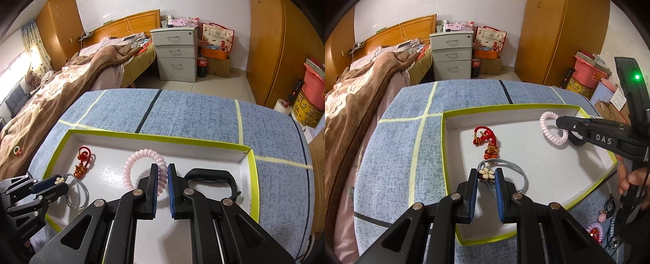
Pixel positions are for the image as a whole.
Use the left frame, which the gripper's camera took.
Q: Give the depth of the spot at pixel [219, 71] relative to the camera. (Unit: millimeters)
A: 1168
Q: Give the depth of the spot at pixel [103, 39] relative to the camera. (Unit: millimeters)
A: 1298
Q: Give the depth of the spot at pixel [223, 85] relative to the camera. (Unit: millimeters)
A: 1107
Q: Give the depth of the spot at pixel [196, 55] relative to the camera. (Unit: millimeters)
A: 972
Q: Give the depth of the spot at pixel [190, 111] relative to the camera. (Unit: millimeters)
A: 198
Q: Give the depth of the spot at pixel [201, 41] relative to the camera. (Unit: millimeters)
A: 998
